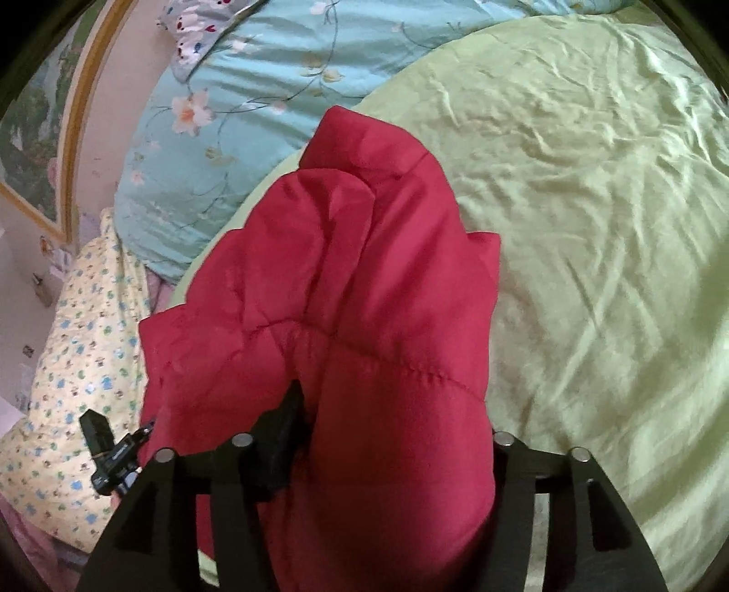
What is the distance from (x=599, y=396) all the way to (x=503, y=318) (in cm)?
6.5

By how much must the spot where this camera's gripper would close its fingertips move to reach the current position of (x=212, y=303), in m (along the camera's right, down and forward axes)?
(-0.097, -0.042, 0.024)

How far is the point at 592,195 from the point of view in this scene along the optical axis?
0.119m

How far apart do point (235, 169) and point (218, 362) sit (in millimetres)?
495

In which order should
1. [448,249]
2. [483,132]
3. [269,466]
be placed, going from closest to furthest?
[269,466] < [448,249] < [483,132]

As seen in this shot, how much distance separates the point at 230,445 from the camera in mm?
71

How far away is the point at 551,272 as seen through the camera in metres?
0.127

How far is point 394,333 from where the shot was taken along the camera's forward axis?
0.283 feet

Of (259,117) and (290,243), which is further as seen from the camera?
(259,117)

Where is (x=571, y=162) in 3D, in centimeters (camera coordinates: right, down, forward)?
(13.6, -10.1, 13.5)

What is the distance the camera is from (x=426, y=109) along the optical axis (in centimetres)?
27.3

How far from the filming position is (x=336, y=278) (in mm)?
116

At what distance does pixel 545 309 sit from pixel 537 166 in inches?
4.46

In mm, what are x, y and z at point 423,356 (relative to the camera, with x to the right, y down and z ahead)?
(16, 13, 80)

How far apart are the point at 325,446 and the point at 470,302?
0.223 ft

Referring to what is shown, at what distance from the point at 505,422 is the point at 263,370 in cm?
11.6

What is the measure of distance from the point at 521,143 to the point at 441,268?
0.558ft

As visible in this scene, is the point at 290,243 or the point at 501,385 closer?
the point at 501,385

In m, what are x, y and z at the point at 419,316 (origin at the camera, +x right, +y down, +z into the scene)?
(0.015, 0.001, 0.086)

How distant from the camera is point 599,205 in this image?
115mm

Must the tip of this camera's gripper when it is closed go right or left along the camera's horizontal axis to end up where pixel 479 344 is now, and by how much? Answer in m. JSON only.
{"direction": "right", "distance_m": 0.035}

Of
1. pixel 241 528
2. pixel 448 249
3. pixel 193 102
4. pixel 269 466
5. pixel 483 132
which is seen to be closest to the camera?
pixel 241 528

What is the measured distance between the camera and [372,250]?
0.107 m

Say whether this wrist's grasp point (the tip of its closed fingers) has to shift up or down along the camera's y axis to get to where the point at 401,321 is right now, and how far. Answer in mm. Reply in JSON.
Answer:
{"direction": "up", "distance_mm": 34}

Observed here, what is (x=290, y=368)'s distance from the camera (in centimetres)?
12.3

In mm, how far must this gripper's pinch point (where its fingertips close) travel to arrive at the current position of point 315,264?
65

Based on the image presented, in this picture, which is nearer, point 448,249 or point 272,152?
point 448,249
